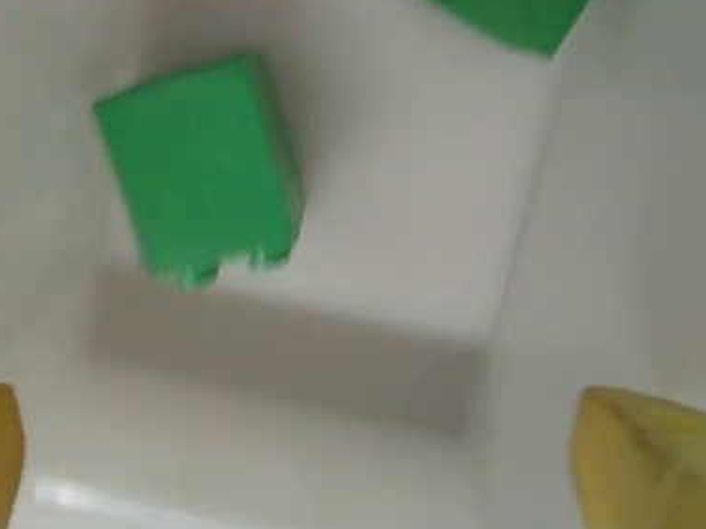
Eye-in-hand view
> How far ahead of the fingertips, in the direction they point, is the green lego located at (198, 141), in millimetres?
Approximately 59 millimetres.
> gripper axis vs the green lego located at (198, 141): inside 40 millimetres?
Yes.
